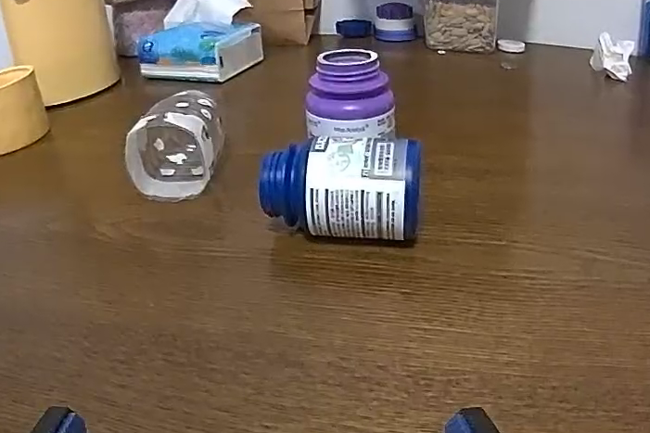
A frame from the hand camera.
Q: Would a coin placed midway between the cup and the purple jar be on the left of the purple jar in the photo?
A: yes
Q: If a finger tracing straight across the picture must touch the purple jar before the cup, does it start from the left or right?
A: right
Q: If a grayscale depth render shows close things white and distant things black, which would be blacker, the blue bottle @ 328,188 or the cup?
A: the cup
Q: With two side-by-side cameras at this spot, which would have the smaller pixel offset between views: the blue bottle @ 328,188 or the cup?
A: the cup
